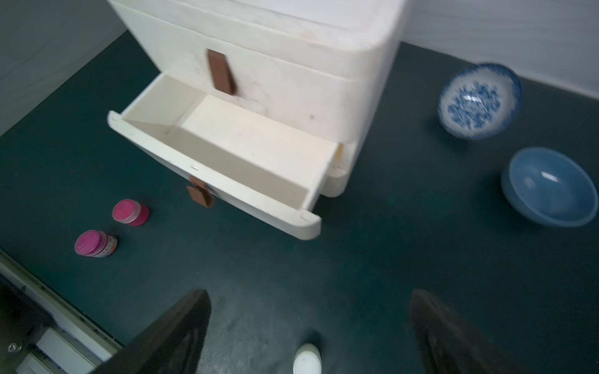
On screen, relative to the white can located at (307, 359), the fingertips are higher.
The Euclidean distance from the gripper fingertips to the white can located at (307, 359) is 216 mm.
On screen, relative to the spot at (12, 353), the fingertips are higher.
